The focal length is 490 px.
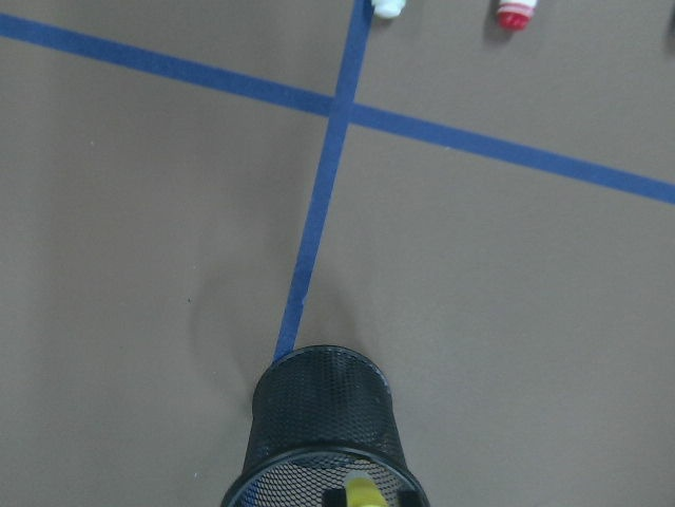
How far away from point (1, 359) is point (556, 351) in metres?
0.319

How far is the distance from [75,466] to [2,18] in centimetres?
24.9

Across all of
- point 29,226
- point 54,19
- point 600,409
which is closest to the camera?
point 54,19

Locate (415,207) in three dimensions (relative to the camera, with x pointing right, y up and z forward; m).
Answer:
(0.041, 0.026, 0.261)

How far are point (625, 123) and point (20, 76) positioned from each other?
11.97 inches

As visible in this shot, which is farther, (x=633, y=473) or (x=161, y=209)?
(x=633, y=473)

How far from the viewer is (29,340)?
10.74 inches

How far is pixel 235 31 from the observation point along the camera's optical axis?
0.767ft

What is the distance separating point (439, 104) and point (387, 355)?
0.141 meters

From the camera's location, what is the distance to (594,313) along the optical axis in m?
0.282

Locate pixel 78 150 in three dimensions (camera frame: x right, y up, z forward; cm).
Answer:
(-13.0, 5.3, 24.6)

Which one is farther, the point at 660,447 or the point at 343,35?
the point at 660,447

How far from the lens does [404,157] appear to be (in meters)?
0.254

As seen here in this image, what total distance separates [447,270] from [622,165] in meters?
0.107

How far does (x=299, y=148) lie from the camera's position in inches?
9.85

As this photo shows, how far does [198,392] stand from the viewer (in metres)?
0.286

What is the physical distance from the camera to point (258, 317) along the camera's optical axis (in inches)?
10.81

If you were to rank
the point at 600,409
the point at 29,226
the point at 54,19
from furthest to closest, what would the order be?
the point at 600,409
the point at 29,226
the point at 54,19

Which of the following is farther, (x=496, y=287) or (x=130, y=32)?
(x=496, y=287)

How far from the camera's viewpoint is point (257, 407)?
260 mm

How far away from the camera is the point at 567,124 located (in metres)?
0.252

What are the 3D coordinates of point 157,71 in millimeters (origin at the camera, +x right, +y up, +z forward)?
(-87, 89, 237)

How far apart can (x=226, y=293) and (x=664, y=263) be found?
24.7 centimetres
